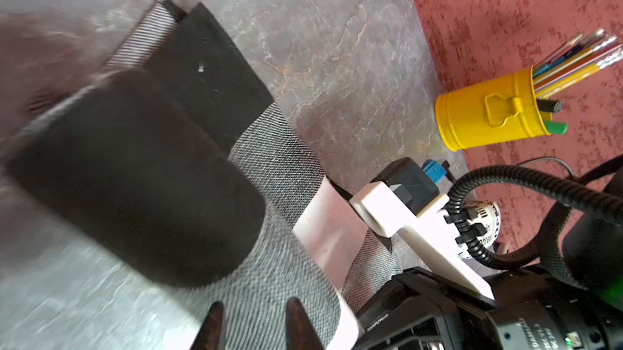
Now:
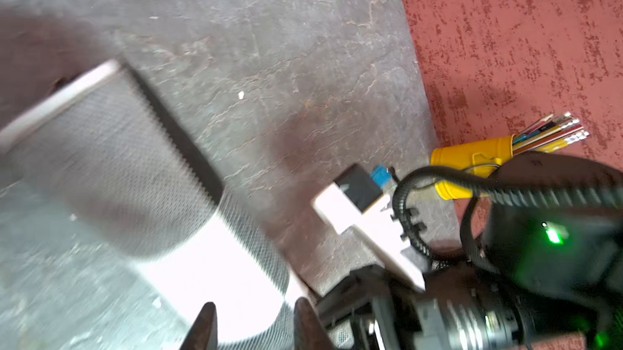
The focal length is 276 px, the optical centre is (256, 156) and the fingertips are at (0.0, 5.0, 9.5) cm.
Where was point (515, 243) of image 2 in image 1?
[616, 263]
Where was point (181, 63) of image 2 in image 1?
[91, 46]
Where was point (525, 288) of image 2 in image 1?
out of view
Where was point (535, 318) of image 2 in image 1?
out of view
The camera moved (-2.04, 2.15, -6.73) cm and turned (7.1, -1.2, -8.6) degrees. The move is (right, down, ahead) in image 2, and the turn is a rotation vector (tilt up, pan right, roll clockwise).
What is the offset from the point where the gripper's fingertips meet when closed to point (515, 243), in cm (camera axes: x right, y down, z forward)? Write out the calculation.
Match in image 1: (616, 263)
Lens distortion: small
Corrected for the turn = (616, 263) rotated by (-7.1, 1.2, 8.6) degrees = (635, 369)
Shift in y = 369 - 243 = 126 px
Pixels from centre = 369 - 156 = 213 px
Depth = (focal length * move down - pixels from centre * move ahead) / shift = (276 * 2.15 - 213 * (-6.73)) / 126 = (593.4 - (-1433.49)) / 126 = 2026.89 / 126 = 16.1 cm
Right of the camera ≈ 15.2 cm
Down from the camera ≈ 4.8 cm
From the fingertips = (right, down, depth) - fingertips = (15.2, 4.8, 16.1) - (0.0, 5.0, 9.5) = (15.2, -0.2, 6.6) cm
Between the fingers? no
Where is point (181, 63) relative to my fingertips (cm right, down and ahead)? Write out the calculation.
Match in image 1: (91, 46)
Lens distortion: small
Corrected for the turn = (91, 46) rotated by (-7.1, 1.2, 8.6) degrees = (121, 64)
Shift in x = 121 - 181 = -60 px
Pixels from centre = 121 - 256 = -135 px
Depth = (focal length * move right - pixels from centre * move ahead) / shift = (276 * (-2.04) - (-135) * (-6.73)) / (-60) = (-563.04 - 908.55) / (-60) = -1471.59 / (-60) = 24.5 cm
Right of the camera ≈ -6.6 cm
Down from the camera ≈ -7.8 cm
From the fingertips = (right, down, depth) - fingertips = (-6.6, -7.8, 24.5) - (0.0, 5.0, 9.5) = (-6.6, -12.8, 15.0) cm
Between the fingers? no
